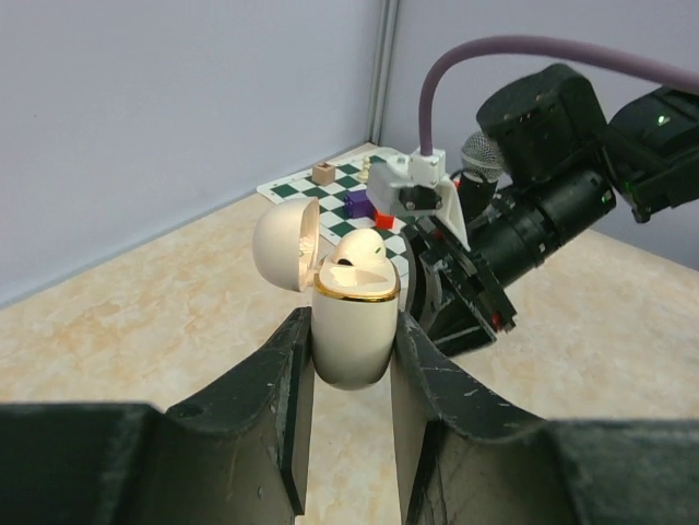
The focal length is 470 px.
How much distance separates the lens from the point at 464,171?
1.585 ft

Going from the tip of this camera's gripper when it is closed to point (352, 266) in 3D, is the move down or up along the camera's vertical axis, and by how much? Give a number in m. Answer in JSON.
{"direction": "up", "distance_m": 0.018}

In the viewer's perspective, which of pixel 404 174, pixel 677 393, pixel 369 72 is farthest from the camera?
pixel 369 72

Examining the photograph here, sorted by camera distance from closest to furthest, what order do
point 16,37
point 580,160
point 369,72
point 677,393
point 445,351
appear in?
point 580,160 < point 445,351 < point 16,37 < point 677,393 < point 369,72

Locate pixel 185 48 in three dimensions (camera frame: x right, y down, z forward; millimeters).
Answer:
(-214, -278, 611)

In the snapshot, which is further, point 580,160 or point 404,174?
point 580,160

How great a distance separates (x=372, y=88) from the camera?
985 mm

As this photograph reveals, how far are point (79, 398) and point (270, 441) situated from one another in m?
0.46

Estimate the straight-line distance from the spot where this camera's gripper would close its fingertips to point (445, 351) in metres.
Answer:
0.25

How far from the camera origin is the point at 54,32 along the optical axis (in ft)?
1.60

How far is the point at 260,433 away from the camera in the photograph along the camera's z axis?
0.06 meters

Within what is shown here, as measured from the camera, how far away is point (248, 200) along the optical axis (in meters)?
0.77

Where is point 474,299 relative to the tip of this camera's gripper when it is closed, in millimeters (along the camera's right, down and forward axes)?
(90, 7, 192)

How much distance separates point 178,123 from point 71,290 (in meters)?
0.26

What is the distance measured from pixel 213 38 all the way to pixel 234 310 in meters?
0.37

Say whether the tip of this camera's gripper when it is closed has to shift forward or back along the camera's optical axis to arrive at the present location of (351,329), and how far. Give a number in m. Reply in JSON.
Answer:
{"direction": "back", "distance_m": 0.036}

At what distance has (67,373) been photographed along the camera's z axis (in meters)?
0.47

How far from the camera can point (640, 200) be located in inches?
12.33

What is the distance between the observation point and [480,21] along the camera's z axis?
82.2 centimetres

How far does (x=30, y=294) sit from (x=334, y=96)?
603 millimetres

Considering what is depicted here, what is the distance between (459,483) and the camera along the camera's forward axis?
0.05 metres

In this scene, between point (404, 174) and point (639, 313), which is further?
point (639, 313)

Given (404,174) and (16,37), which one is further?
(16,37)

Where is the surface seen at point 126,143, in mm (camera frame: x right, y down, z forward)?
(-287, -152, 604)

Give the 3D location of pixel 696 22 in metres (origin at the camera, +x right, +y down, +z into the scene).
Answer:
(0.484, -0.334, 0.650)

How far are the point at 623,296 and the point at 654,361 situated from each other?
120mm

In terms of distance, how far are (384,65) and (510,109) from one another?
713mm
